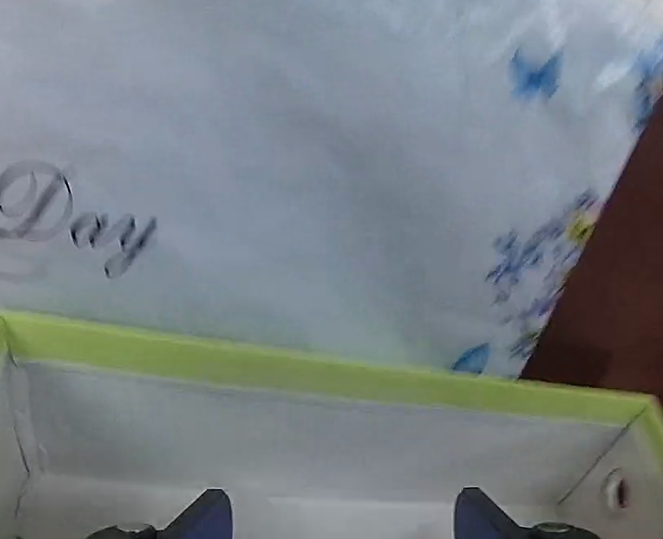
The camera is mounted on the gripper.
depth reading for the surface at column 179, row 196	18cm.
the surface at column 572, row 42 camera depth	17cm.
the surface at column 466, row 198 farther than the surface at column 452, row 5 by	4cm.
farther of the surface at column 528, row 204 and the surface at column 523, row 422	The surface at column 523, row 422.
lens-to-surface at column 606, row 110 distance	19cm.
